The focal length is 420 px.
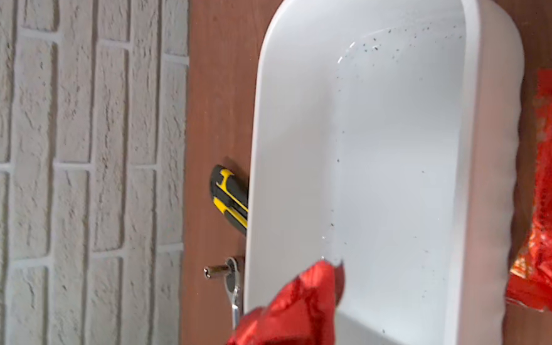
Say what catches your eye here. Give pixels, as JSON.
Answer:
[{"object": "crumpled red tea bag", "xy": [287, 328]}]

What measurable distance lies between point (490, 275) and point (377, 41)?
6.27 inches

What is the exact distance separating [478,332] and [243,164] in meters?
0.29

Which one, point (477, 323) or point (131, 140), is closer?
point (477, 323)

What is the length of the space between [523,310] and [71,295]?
1.766 ft

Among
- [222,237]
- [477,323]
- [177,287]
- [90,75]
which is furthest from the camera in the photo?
[177,287]

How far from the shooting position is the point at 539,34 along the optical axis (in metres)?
0.20

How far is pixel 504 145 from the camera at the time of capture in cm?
18.8

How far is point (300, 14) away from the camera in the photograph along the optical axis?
0.27m

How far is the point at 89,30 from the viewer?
0.57 metres

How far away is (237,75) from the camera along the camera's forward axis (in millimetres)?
458

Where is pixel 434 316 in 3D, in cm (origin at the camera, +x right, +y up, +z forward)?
(9.2, -7.8, 24.7)

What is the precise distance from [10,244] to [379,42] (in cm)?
49.4

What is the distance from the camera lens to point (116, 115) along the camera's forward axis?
0.59 meters

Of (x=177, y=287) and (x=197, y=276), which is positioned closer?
(x=197, y=276)

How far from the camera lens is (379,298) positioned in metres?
0.28

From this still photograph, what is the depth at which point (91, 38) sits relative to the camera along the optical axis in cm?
56.9

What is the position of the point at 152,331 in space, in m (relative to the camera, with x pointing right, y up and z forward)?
(-0.180, -0.216, 0.628)
